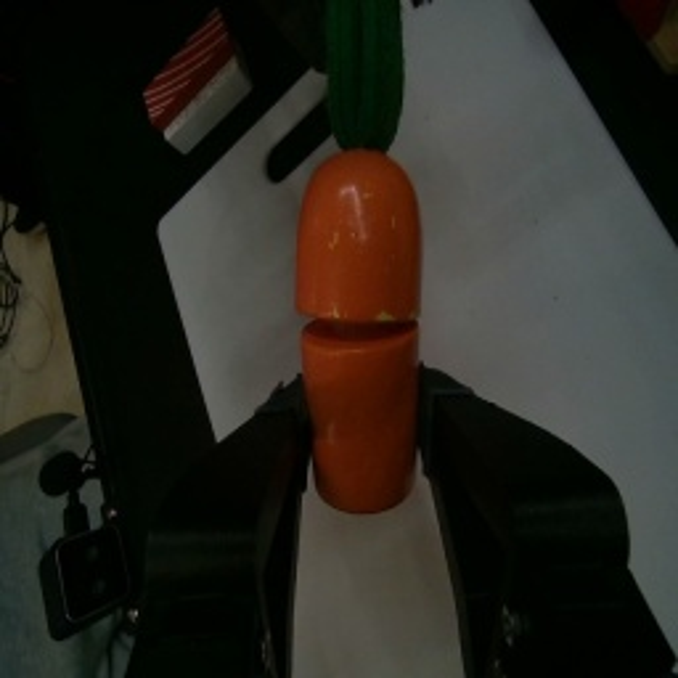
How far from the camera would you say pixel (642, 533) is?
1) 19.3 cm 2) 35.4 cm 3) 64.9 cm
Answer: 1
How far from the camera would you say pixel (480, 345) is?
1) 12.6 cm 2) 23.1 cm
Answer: 2
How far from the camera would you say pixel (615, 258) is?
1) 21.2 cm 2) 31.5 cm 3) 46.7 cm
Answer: 1
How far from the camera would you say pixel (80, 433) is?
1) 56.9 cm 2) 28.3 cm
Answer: 1
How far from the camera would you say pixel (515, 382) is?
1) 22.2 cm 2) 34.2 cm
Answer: 1
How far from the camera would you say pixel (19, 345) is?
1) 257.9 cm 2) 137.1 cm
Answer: 2
